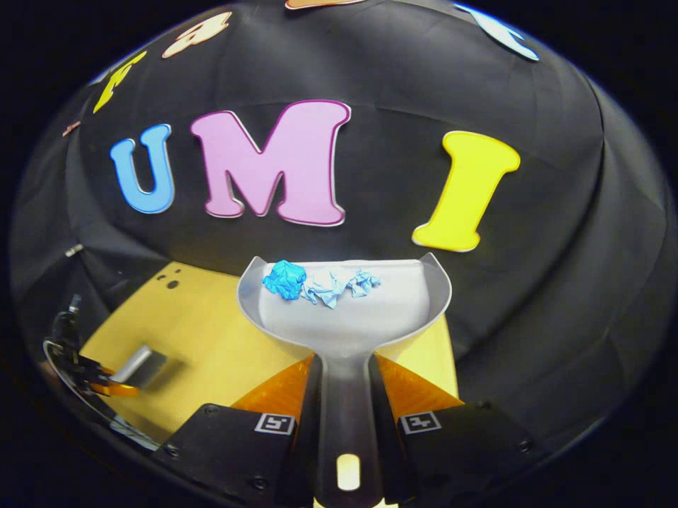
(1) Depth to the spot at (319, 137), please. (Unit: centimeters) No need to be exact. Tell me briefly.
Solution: Relative to the camera, the spot at (319, 137) sits at a depth of 35 cm.
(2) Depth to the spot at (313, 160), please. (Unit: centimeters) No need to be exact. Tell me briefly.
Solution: Relative to the camera, the spot at (313, 160) sits at a depth of 38 cm.
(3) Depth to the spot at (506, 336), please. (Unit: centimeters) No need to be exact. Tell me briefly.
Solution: Relative to the camera, the spot at (506, 336) sits at a depth of 50 cm.
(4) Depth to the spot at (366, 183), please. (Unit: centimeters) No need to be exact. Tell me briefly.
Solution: Relative to the camera, the spot at (366, 183) sits at a depth of 39 cm.
